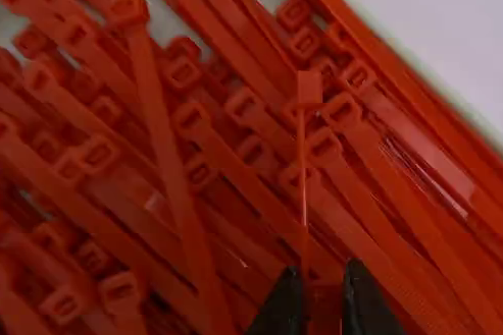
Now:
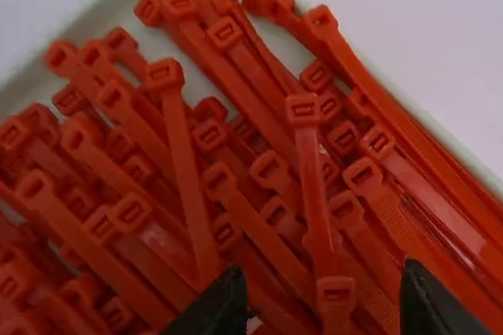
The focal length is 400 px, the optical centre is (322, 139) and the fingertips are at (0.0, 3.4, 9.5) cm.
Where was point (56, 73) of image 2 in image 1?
[13, 11]
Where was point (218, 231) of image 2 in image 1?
[194, 171]
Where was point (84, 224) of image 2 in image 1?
[53, 167]
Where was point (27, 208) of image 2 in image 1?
out of view
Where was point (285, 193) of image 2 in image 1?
[262, 132]
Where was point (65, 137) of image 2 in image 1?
[27, 79]
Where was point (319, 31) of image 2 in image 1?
out of view
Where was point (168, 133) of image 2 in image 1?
[135, 72]
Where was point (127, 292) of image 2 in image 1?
[103, 236]
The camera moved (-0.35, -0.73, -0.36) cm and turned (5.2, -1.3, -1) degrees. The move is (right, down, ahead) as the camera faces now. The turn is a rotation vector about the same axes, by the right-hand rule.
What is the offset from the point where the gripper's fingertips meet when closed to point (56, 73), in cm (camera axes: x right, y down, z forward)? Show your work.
Same point in image 1: (13, 11)
Lens distortion: small
With the camera's turn undone = (13, 11) rotated by (-5.2, 1.3, 1) degrees = (36, 47)
Disparity in y = 47 - 73 = -26 px
Pixels from centre = 47 - 139 = -92 px
Depth = (focal length · move down - pixels from centre · move ahead) / disparity = (400 · (-0.73) - (-92) · (-0.36)) / (-26) = (-292 - 33.12) / (-26) = -325.12 / (-26) = 12.5 cm
Right of the camera = (x - centre x) · depth / focal length = (56 - 322) · 12.5 / 400 = -8.3 cm
Down from the camera = (y - centre y) · depth / focal length = (73 - 139) · 12.5 / 400 = -2.1 cm
From the fingertips = (right, down, depth) - fingertips = (-8.3, -2.1, 12.5) - (0.0, 3.4, 9.5) = (-8.3, -5.5, 3.0) cm
Between the fingers? no
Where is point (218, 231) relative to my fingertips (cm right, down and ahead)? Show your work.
Same point in image 1: (194, 171)
Lens distortion: small
With the camera's turn undone = (194, 171) rotated by (-5.2, 1.3, 1) degrees = (202, 205)
Disparity in y = 205 - 231 = -26 px
Pixels from centre = 205 - 139 = 66 px
Depth = (focal length · move down - pixels from centre · move ahead) / disparity = (400 · (-0.73) - 66 · (-0.36)) / (-26) = (-292 - (-23.76)) / (-26) = -268.24 / (-26) = 10.3 cm
Right of the camera = (x - centre x) · depth / focal length = (218 - 322) · 10.3 / 400 = -2.7 cm
Down from the camera = (y - centre y) · depth / focal length = (231 - 139) · 10.3 / 400 = 2.4 cm
From the fingertips = (right, down, depth) - fingertips = (-2.7, 2.4, 10.3) - (0.0, 3.4, 9.5) = (-2.7, -1.0, 0.8) cm
Between the fingers? maybe
